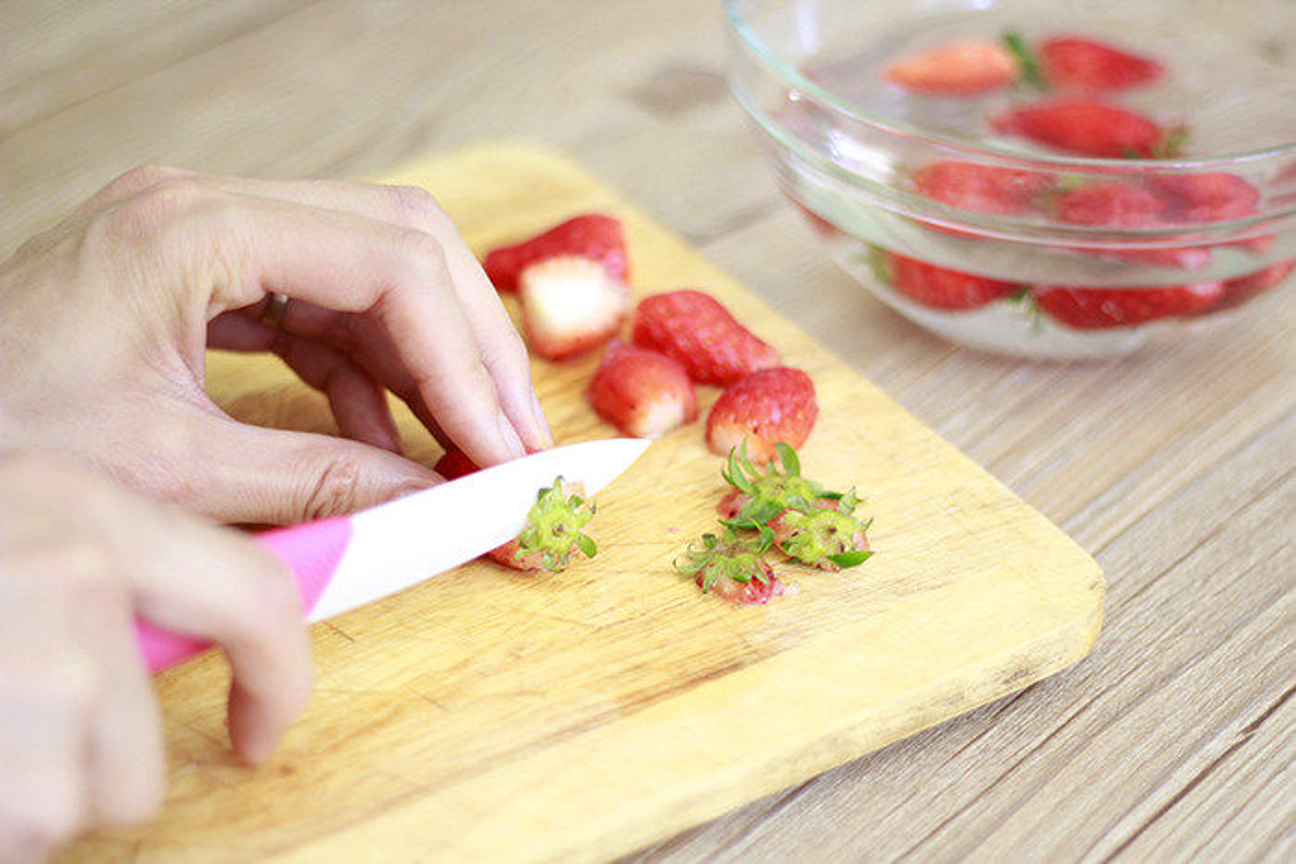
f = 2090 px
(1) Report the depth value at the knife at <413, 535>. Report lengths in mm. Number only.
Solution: 486
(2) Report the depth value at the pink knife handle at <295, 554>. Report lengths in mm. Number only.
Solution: 459
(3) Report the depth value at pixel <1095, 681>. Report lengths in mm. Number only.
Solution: 518
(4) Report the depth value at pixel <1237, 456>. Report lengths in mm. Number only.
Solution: 588
